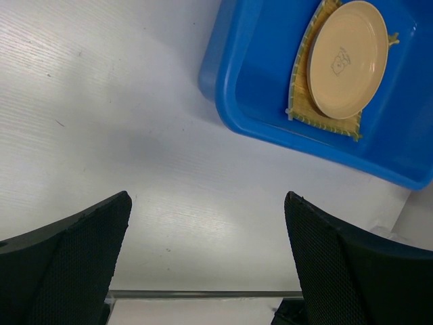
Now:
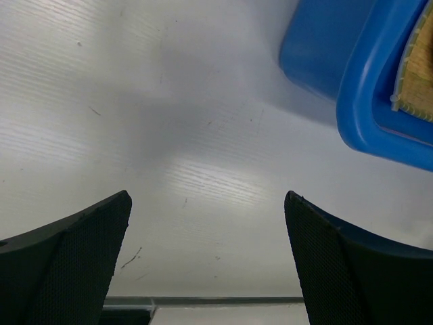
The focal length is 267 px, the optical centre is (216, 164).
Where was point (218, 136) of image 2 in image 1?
[158, 142]
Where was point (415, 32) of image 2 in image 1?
[295, 66]
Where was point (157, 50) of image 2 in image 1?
[106, 79]
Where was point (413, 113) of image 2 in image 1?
[308, 123]
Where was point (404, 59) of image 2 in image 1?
[291, 84]
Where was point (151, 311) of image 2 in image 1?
[110, 305]
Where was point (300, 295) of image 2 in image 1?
[250, 289]
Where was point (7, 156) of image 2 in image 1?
out of view
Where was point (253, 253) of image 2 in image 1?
[199, 245]
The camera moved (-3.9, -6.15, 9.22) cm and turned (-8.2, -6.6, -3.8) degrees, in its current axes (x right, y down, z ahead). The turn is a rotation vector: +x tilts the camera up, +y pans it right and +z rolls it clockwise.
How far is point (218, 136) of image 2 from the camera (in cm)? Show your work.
Match in image 1: (158, 142)
Lens distortion: small
With the camera's turn undone = (158, 142) rotated by (8.2, 6.6, 3.8) degrees = (191, 101)
Shift in y = 101 - 136 = -35 px
Pixels from centre = 101 - 164 = -63 px
Depth = (focal length · move down - pixels from centre · move ahead) / shift = (267 · (-6.15) - (-63) · 9.22) / (-35) = (-1642.05 - (-580.86)) / (-35) = -1061.19 / (-35) = 30.3 cm
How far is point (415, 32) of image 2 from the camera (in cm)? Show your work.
Match in image 1: (295, 66)
Lens distortion: small
With the camera's turn undone = (295, 66) rotated by (8.2, 6.6, 3.8) degrees = (345, 21)
Shift in x = 345 - 415 = -70 px
Pixels from centre = 345 - 216 = 129 px
Depth = (focal length · move right - pixels from centre · move ahead) / shift = (267 · (-3.9) - 129 · 9.22) / (-70) = (-1041.3 - 1189.38) / (-70) = -2230.68 / (-70) = 31.9 cm
